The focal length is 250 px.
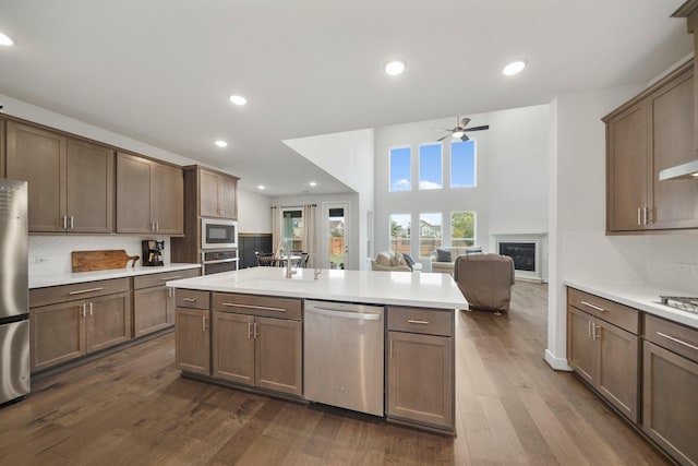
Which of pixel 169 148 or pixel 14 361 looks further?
pixel 169 148

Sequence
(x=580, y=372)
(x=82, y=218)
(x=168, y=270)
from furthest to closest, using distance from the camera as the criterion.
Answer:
(x=168, y=270) → (x=82, y=218) → (x=580, y=372)

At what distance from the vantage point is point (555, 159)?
241 centimetres

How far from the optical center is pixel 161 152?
3766 millimetres

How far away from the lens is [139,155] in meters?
3.24

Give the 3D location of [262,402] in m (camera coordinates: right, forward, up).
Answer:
(-0.67, 1.97, -1.31)

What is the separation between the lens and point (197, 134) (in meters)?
3.22

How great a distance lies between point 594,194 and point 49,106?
5.23 m

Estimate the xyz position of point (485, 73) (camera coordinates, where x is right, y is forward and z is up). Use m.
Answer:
(1.08, 2.01, 1.26)

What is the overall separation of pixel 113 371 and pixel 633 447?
4.02 meters

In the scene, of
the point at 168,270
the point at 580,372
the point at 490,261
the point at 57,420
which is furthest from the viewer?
the point at 490,261

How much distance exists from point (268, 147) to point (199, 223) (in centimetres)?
154

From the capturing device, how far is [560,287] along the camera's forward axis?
237cm

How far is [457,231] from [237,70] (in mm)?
8282

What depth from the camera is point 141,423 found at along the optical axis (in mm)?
1733

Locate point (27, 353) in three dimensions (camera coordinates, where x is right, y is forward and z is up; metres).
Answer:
(-2.55, 2.02, -0.95)

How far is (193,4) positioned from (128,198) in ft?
8.81

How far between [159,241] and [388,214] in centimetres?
723

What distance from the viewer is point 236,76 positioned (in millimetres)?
2057

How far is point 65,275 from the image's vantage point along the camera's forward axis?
8.90 ft

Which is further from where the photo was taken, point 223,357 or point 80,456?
point 223,357

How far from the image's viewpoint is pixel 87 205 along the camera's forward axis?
108 inches

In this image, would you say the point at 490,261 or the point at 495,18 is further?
the point at 490,261
